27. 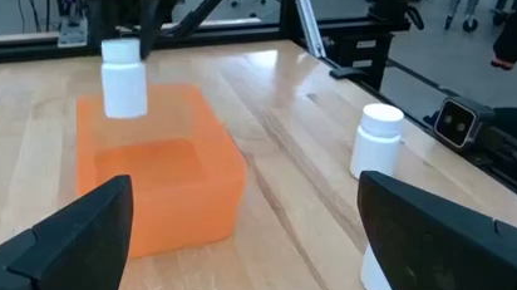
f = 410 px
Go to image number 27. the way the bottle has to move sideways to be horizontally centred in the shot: right.
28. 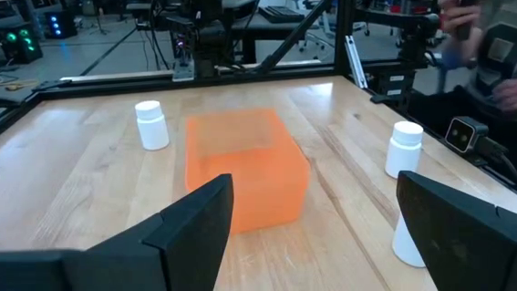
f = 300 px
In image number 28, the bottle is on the right.
